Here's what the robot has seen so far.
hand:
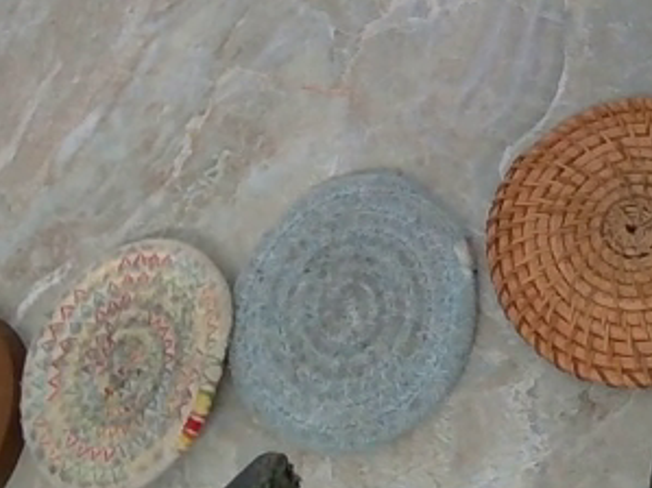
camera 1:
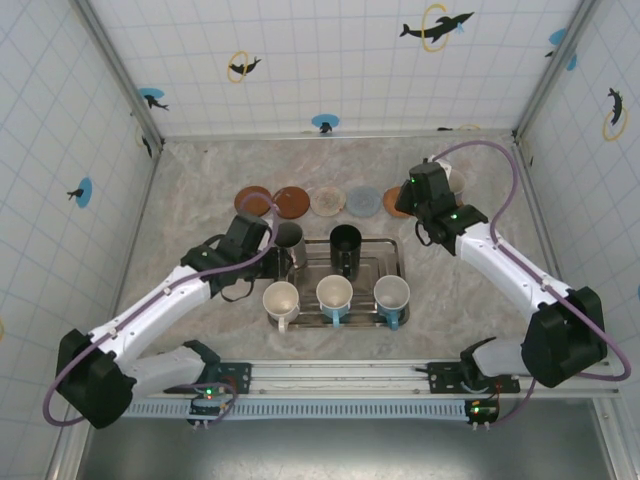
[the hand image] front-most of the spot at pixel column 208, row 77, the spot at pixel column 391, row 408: The spot at pixel column 391, row 408
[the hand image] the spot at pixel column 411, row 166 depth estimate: 345 millimeters
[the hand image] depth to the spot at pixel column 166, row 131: 417 millimeters
